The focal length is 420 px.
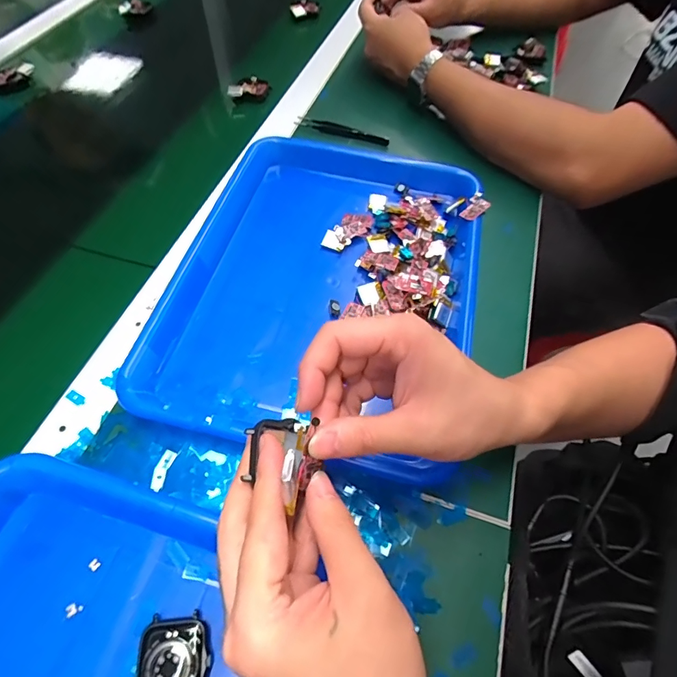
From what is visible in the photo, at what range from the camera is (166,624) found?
0.242 meters

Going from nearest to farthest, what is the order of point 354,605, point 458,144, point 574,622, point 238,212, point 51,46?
1. point 354,605
2. point 574,622
3. point 238,212
4. point 458,144
5. point 51,46

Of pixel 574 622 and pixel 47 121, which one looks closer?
pixel 574 622

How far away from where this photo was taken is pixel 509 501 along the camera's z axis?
0.297 m

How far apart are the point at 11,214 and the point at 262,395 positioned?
1.165 metres

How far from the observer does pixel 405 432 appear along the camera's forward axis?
0.216 metres

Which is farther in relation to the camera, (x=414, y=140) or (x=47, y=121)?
(x=47, y=121)

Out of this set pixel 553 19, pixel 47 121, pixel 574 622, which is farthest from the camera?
pixel 47 121

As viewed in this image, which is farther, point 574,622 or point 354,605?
point 574,622

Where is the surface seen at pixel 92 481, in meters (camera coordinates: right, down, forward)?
(-0.156, 0.090, 0.268)

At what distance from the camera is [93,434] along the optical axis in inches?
12.22

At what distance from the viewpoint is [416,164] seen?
1.452 ft

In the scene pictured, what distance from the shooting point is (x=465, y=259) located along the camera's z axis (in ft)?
1.313

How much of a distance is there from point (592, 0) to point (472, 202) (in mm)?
493

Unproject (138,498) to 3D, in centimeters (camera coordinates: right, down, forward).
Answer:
(-12.5, 10.0, 26.5)

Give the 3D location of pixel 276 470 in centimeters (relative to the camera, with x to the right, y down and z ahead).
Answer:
(-2.9, 6.1, 19.5)

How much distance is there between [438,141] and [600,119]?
0.176 metres

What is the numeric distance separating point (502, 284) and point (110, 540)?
381 mm

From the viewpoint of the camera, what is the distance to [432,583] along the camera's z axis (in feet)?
0.887

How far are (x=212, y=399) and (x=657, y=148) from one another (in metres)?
0.454

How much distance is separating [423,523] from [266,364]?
6.52 inches

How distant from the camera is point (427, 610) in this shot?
262mm

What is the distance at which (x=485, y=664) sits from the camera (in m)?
0.251
